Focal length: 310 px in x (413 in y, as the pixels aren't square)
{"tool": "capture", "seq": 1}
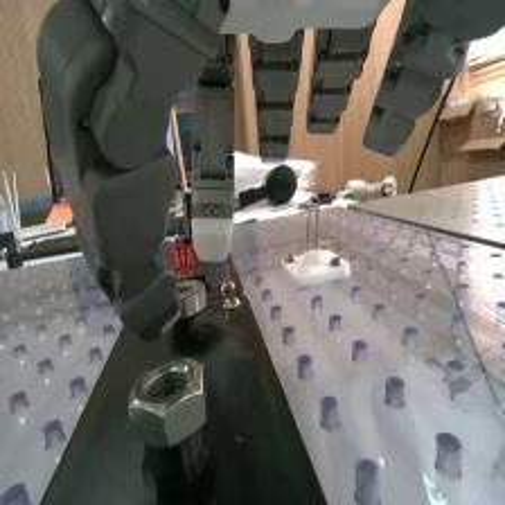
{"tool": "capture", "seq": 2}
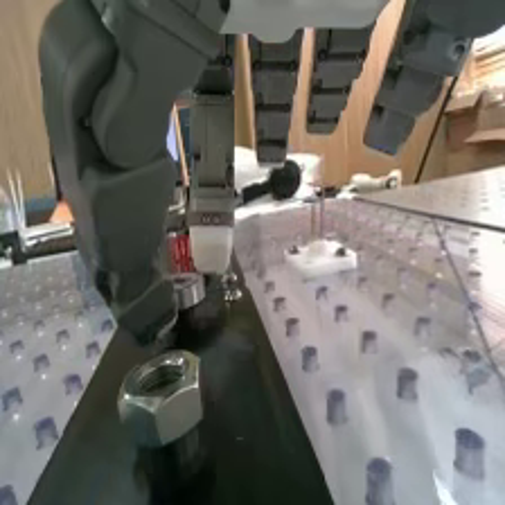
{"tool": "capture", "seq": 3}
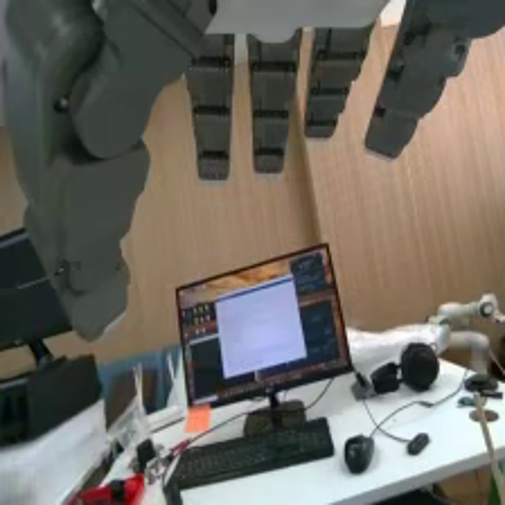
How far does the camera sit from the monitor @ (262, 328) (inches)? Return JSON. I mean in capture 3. {"result_in": 39.3}
